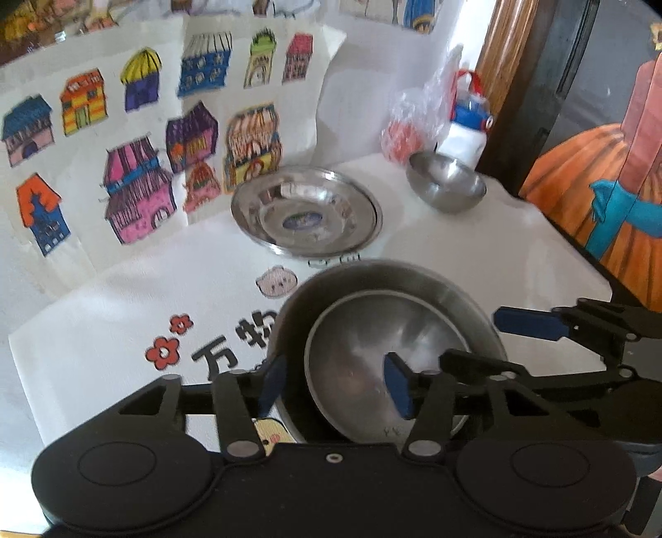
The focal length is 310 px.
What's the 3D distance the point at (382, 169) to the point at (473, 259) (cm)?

21.9 cm

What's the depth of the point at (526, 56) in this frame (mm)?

479 mm

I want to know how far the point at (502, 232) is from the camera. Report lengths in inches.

16.9 in

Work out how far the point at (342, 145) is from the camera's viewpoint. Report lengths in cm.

45.1 cm

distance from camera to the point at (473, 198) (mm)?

386 mm

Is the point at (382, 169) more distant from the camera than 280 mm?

yes

